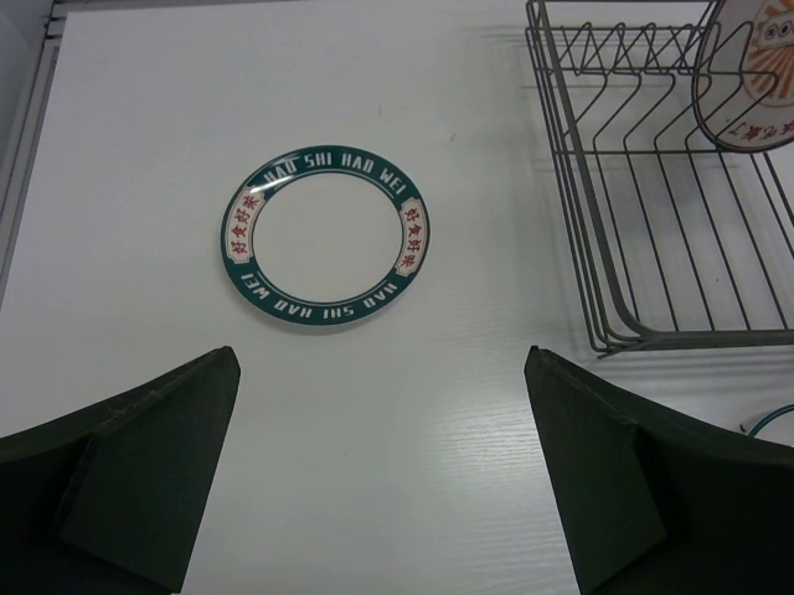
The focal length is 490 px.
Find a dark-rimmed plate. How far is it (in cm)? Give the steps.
Location: (324, 238)
Endpoints: (221, 235), (428, 235)
Apparent span = 428 - 221 = 207 px
Physical span ≈ 17.9 cm
Distance = focal length × physical span / apparent span = 490 × 17.9 / 207 = 42.4 cm
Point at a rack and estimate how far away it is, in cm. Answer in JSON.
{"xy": [670, 186], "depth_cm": 46.2}
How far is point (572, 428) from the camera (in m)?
0.110
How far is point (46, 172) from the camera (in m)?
0.458
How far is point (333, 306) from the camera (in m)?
0.403
